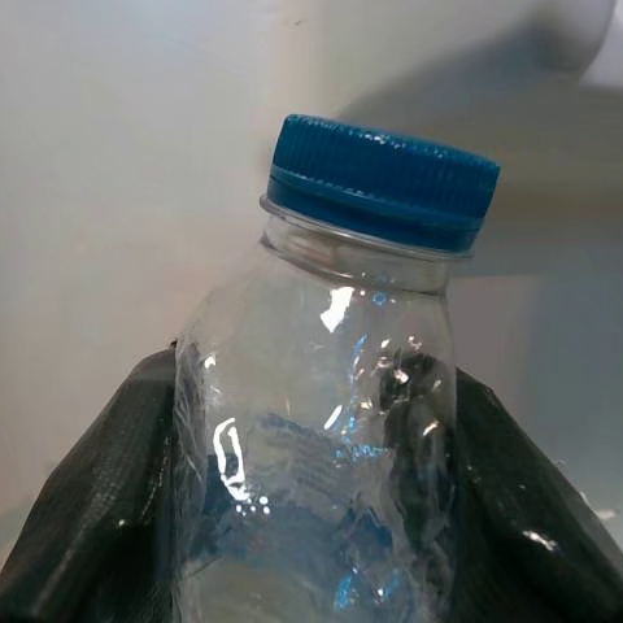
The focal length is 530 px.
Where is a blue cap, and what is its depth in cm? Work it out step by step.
Pixel: (374, 182)
Edge pixels: (273, 155), (485, 211)
Apparent span = √((485 - 273)² + (211 - 155)²) = 219 px
True span ≈ 2.9 cm
Depth = focal length · true span / apparent span = 530 · 2.9 / 219 = 7.0 cm
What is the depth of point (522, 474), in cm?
6.4
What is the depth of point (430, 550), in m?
0.070
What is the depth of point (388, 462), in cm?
7.1
